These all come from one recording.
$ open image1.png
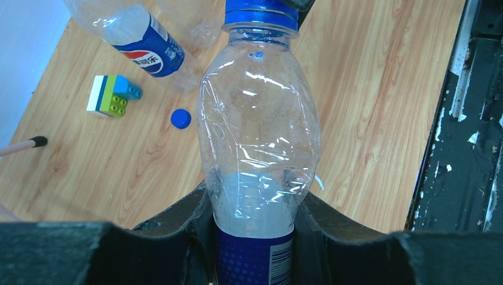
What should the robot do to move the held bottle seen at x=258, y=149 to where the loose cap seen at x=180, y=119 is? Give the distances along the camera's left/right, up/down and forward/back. Left by 12 centimetres / up by 4 centimetres / forward by 30 centimetres
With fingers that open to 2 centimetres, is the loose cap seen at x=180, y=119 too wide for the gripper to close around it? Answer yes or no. Yes
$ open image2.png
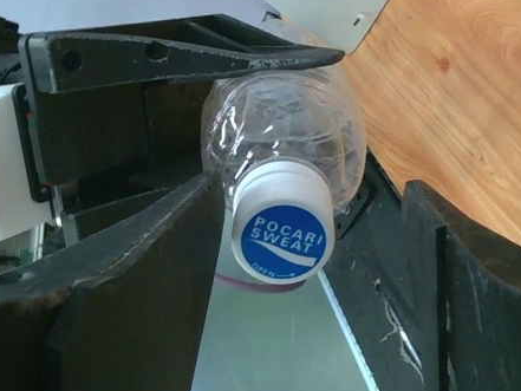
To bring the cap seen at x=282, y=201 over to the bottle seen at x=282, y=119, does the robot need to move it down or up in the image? Up
